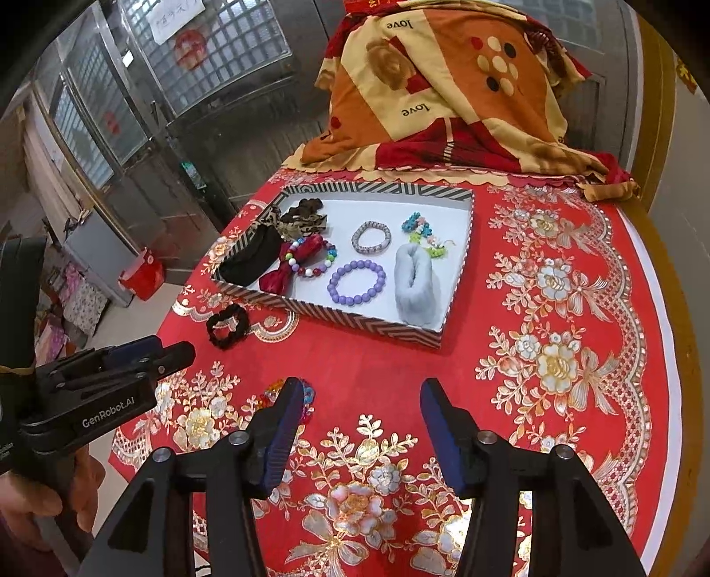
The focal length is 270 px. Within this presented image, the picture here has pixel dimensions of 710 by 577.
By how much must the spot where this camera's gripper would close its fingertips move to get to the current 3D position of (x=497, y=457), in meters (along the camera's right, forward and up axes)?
(0.040, -0.064, -0.006)

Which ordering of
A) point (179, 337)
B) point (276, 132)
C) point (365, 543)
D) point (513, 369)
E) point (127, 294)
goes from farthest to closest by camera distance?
point (127, 294) > point (276, 132) > point (179, 337) > point (513, 369) > point (365, 543)

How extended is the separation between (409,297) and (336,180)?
14.21 inches

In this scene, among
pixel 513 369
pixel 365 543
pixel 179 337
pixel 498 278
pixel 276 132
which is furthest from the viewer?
pixel 276 132

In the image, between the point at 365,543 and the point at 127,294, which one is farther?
the point at 127,294

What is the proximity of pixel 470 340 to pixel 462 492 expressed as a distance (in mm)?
210

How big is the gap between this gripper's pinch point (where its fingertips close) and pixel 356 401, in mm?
129

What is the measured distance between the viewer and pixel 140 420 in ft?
0.965

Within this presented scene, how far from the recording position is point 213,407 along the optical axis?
28.1 cm

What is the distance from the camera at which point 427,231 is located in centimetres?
33.4

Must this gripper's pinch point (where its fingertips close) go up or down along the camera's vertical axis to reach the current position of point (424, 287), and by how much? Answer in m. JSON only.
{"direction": "up", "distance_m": 0.060}

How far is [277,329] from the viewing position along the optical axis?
320mm

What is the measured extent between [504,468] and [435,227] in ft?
1.092

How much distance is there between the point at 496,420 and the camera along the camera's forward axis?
205mm

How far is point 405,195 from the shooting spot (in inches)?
14.85

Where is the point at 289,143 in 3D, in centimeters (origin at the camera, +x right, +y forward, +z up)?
(-23.4, 79.2, 58.7)

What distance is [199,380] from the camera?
308 mm

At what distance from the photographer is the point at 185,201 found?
1082 mm

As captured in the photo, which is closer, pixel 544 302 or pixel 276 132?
pixel 544 302

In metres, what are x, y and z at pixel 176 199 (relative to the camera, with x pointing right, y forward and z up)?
(-0.909, 1.067, 0.575)

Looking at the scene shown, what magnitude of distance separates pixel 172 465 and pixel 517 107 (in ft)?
2.116

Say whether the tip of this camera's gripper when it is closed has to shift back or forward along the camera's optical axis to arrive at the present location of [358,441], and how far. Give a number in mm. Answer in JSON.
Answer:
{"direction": "forward", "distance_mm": 99}

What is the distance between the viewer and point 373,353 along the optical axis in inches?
10.74

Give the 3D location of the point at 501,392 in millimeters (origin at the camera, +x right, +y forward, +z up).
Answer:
(131, 217, -72)

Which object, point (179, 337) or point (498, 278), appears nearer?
point (498, 278)

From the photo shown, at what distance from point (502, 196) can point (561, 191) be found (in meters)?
0.127

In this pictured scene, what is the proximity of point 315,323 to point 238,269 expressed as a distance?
143 mm
